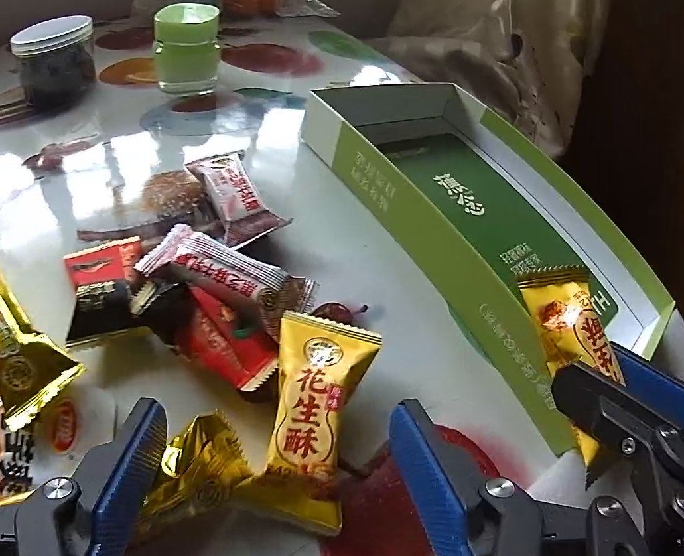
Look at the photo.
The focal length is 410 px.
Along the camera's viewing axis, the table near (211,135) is 24.6 cm out.
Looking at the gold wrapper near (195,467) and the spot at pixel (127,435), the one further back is the gold wrapper near (195,467).
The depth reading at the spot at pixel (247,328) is 15.0 cm.
